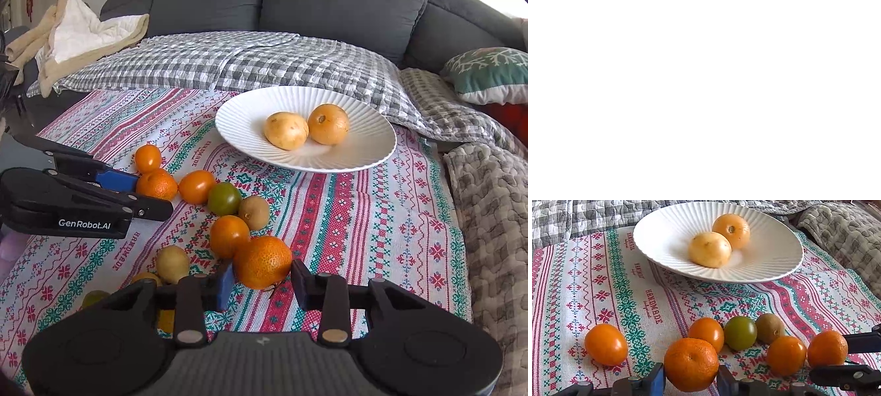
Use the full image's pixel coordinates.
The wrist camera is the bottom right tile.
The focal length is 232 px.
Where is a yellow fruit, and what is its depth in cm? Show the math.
Pixel: (710, 249)
Opposite edges: (688, 244), (731, 254)
Apparent span = √((731 - 688)² + (254 - 244)²) = 44 px
Real span ≈ 5.1 cm
Depth = focal length · real span / apparent span = 232 · 5.1 / 44 = 26.9 cm
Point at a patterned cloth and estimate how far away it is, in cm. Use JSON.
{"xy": [542, 306], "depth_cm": 22.2}
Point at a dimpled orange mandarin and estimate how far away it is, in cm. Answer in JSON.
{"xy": [691, 364], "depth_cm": 13.8}
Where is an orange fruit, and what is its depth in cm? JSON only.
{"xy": [731, 230], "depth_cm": 28.2}
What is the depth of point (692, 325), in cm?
19.6
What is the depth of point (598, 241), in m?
0.32
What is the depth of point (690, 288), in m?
0.24
